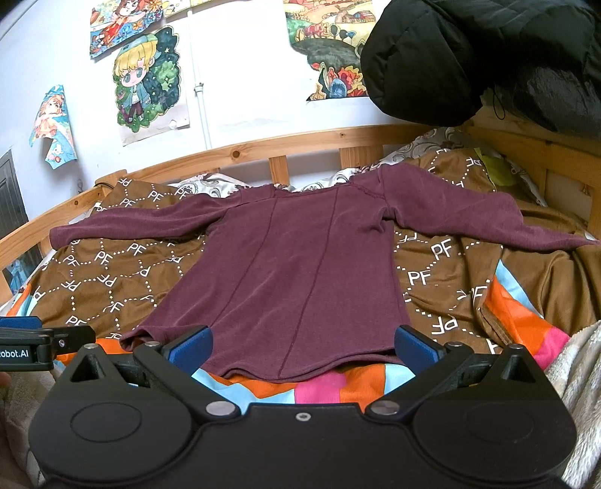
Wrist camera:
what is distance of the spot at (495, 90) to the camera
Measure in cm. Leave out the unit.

39.4

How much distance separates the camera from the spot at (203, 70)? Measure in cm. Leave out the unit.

65.4

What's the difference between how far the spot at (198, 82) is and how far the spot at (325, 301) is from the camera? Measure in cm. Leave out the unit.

29.7

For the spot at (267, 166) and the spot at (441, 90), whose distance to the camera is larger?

spot at (267, 166)

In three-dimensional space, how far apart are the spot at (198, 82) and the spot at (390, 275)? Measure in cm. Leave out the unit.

75.2

